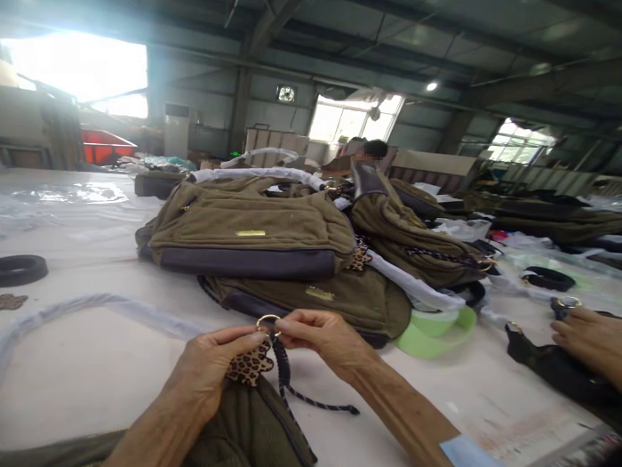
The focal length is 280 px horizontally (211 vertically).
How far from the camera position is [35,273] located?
0.41m

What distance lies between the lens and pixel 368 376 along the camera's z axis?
0.29m

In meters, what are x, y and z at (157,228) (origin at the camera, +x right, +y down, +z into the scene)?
(-0.266, -0.012, 0.437)

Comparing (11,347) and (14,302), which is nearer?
(11,347)

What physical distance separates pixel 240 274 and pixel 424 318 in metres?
0.32

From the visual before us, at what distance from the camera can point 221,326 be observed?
0.39 meters

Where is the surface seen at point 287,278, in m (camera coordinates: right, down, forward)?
(-0.038, 0.090, 0.415)

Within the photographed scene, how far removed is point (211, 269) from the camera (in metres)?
0.39

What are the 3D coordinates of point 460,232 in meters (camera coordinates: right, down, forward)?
(0.532, 0.000, 1.165)

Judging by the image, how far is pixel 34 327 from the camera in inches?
12.06

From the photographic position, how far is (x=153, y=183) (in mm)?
1007

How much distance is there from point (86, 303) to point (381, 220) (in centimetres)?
50.3

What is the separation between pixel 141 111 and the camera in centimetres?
618.5

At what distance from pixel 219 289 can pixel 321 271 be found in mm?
153

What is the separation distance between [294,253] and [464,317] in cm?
37.4

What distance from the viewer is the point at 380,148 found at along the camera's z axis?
7.496 ft

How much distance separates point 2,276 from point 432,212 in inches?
58.03

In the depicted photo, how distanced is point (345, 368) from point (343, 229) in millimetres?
252

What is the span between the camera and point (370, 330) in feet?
1.42
